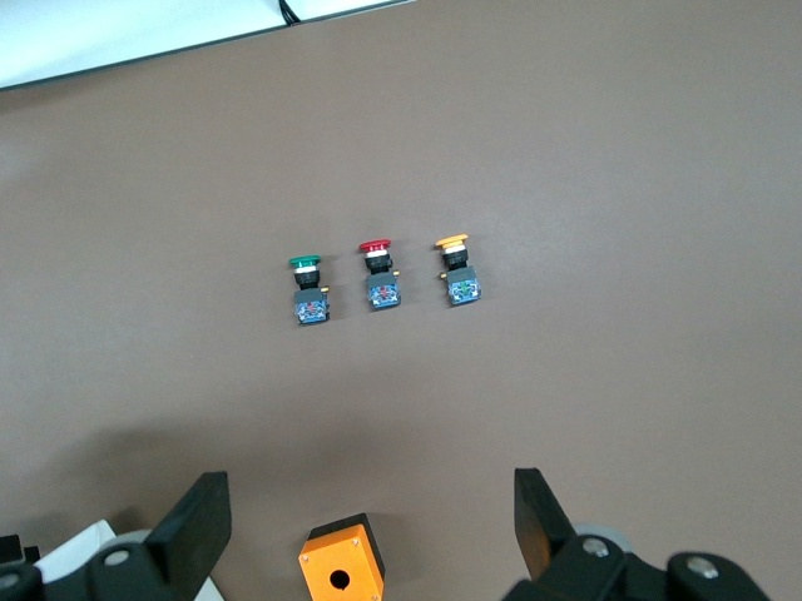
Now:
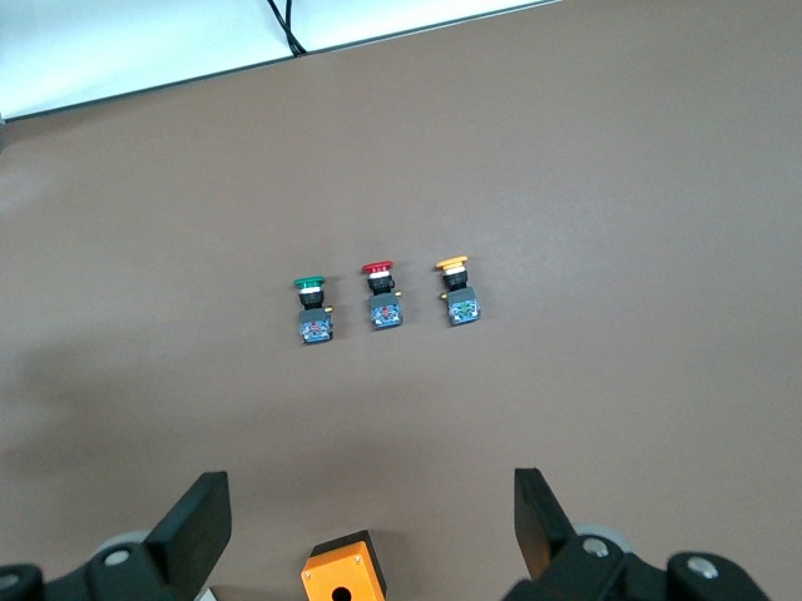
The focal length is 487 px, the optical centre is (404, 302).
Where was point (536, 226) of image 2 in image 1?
[539, 203]
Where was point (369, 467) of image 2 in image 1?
[366, 450]
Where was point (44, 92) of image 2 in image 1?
[25, 61]
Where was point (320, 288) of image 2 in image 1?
[316, 267]
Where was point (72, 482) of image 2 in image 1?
[64, 466]
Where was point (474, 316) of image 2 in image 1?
[474, 296]
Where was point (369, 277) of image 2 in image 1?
[366, 256]
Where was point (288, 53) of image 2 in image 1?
[281, 22]
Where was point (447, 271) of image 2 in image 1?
[447, 249]
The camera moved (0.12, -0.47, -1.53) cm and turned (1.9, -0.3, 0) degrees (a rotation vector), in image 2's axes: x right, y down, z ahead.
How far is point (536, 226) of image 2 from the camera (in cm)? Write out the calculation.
Match in image 1: (539, 203)
Lens distortion: small
Corrected for the turn = (539, 203) rotated by (-1.9, 0.3, 0) degrees = (541, 220)
Disparity in y = 220 − 226 = -6 px, too small to triangulate
Depth ≈ 59.3 cm
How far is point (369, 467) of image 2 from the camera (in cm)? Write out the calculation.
Match in image 1: (366, 450)
Lens distortion: small
Corrected for the turn = (366, 450) rotated by (-1.9, 0.3, 0) degrees = (368, 468)
Disparity in x = 368 − 369 = -1 px, too small to triangulate
Depth ≈ 59.6 cm
